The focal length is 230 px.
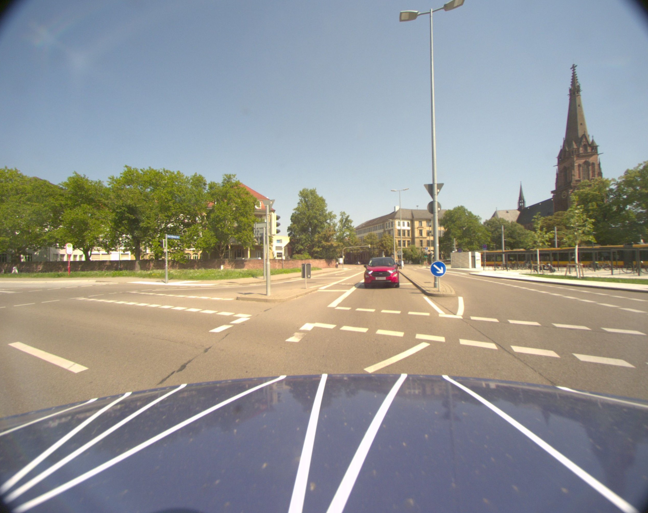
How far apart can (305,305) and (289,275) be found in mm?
18889

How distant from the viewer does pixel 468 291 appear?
10050 mm

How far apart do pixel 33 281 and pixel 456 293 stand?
116ft

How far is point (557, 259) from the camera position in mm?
37161

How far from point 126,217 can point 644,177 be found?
89641 millimetres

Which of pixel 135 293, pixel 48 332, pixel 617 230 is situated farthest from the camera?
pixel 617 230

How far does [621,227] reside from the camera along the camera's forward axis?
158 feet

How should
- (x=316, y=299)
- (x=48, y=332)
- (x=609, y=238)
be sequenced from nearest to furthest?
1. (x=48, y=332)
2. (x=316, y=299)
3. (x=609, y=238)

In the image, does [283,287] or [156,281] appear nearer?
[283,287]

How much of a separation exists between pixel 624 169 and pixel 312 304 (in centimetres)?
7518

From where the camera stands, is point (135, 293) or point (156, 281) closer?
point (135, 293)

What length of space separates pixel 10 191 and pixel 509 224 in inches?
4705

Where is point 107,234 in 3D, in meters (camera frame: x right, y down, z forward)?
(-35.39, -3.53, 38.67)

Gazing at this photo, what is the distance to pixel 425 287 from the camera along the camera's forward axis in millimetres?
10671

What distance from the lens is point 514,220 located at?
78.6 m

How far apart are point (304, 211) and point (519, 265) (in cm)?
4722

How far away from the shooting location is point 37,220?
36.2 metres

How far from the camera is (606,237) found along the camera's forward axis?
52.1 metres

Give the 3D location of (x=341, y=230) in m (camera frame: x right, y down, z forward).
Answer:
(5.03, -7.35, 65.61)

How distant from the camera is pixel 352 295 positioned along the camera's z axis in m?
9.93

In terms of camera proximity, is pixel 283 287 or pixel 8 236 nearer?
pixel 283 287

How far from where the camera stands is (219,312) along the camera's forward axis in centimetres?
742

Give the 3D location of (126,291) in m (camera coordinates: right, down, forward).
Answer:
(-10.89, 1.94, 12.99)
